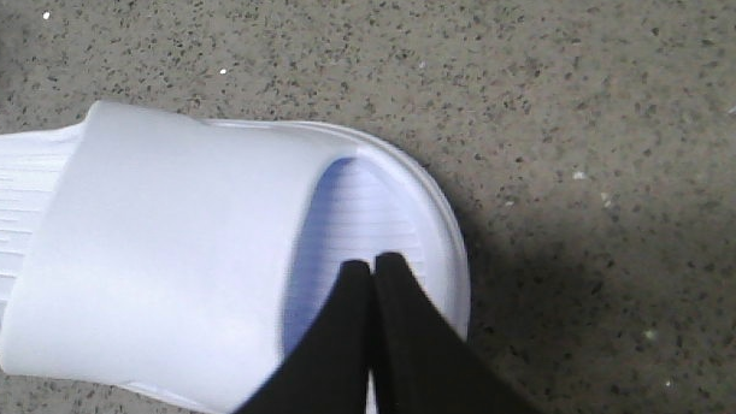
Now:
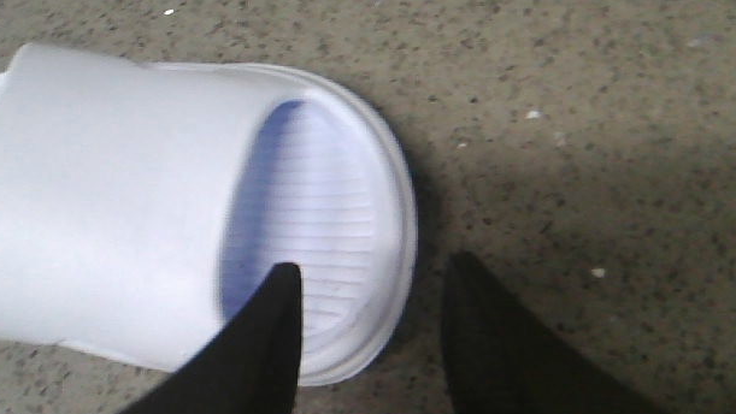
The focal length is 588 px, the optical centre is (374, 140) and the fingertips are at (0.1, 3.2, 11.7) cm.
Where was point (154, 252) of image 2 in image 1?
[220, 299]
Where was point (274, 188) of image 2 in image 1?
[327, 240]
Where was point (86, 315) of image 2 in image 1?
[154, 358]
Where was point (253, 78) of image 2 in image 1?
[307, 136]
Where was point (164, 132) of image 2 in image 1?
[227, 186]
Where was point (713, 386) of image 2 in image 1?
out of view
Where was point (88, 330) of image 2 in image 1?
[155, 372]
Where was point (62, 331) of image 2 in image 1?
[129, 373]
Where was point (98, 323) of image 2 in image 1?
[165, 365]
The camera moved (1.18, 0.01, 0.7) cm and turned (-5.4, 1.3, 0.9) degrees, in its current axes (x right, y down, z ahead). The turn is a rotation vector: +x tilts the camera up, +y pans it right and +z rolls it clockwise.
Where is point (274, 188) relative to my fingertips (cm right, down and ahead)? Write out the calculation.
In image 1: (327, 240)
Lens distortion: small
With the camera's turn undone = (327, 240) rotated by (5.4, -1.3, -0.9) degrees = (315, 185)
Parallax in x = 315 - 274 = 41 px
Pixels from centre = 315 - 374 = -59 px
Depth = (focal length * move right - pixels from centre * move ahead) / parallax = (588 * 1.18 - (-59) * 0.7) / 41 = (693.84 - (-41.3)) / 41 = 735.14 / 41 = 17.9 cm
Right of the camera = (x - centre x) * depth / focal length = (274 - 374) * 17.9 / 588 = -3.0 cm
Down from the camera = (y - centre y) * depth / focal length = (188 - 140) * 17.9 / 588 = 1.5 cm
Offset = (right, down, depth) - fingertips = (-3.0, 1.5, 17.9) - (0.1, 3.2, 11.7) = (-3.1, -1.7, 6.2) cm
Is that point where the fingertips would close? no
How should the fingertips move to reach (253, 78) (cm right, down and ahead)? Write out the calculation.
In image 1: (307, 136)
Lens distortion: small
With the camera's turn undone = (307, 136) rotated by (5.4, -1.3, -0.9) degrees = (293, 81)
Parallax in x = 293 - 253 = 40 px
Pixels from centre = 293 - 374 = -81 px
Depth = (focal length * move right - pixels from centre * move ahead) / parallax = (588 * 1.18 - (-81) * 0.7) / 40 = (693.84 - (-56.7)) / 40 = 750.54 / 40 = 18.8 cm
Right of the camera = (x - centre x) * depth / focal length = (253 - 374) * 18.8 / 588 = -3.9 cm
Down from the camera = (y - centre y) * depth / focal length = (78 - 140) * 18.8 / 588 = -2.0 cm
Offset = (right, down, depth) - fingertips = (-3.9, -2.0, 18.8) - (0.1, 3.2, 11.7) = (-4.0, -5.2, 7.1) cm
Is that point where the fingertips would close? no
